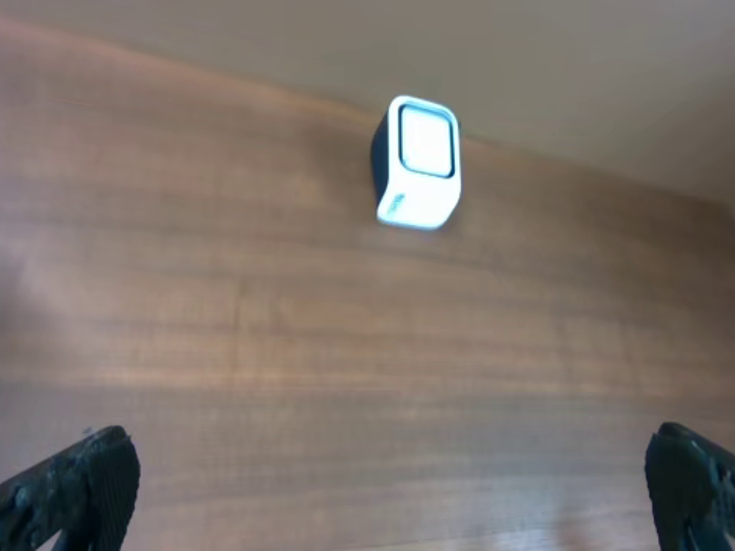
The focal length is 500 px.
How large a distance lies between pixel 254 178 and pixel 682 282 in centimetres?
64.1

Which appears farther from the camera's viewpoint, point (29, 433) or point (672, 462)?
point (29, 433)

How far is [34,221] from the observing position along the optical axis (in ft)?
1.375

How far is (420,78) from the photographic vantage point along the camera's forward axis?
620 mm

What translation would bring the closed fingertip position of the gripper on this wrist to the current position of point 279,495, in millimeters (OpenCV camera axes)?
(-70, 131, 281)

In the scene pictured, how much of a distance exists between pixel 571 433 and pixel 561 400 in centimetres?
3.6

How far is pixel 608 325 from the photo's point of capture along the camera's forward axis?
615 mm

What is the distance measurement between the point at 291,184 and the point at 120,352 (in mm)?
243

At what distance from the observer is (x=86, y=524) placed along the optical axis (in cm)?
8.3

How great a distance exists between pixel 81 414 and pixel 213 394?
0.293ft

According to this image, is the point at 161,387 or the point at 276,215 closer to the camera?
the point at 161,387

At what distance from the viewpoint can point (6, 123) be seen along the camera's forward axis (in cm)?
45.5

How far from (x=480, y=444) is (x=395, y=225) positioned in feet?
0.823

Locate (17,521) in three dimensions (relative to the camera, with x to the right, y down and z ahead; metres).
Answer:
(-0.046, 0.032, 0.067)

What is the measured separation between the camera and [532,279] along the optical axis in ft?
1.989

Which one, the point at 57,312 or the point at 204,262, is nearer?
the point at 57,312

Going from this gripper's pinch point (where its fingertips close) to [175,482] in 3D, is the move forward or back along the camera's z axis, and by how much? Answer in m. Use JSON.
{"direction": "forward", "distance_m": 0.261}

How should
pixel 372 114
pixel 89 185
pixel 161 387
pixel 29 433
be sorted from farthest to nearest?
1. pixel 372 114
2. pixel 89 185
3. pixel 161 387
4. pixel 29 433

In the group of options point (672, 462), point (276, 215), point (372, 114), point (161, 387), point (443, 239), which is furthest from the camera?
point (372, 114)

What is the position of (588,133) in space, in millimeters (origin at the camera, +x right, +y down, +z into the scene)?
(334, -214, 730)

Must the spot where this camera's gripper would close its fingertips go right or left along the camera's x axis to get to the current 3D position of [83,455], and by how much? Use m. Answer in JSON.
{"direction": "left", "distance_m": 0.049}

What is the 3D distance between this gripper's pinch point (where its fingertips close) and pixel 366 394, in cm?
35.7

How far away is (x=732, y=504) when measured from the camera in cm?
6.8

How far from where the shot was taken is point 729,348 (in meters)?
0.691

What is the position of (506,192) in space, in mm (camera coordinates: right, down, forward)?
(192, -115, 676)

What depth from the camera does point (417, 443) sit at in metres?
0.438

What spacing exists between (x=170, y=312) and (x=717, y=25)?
27.57 inches
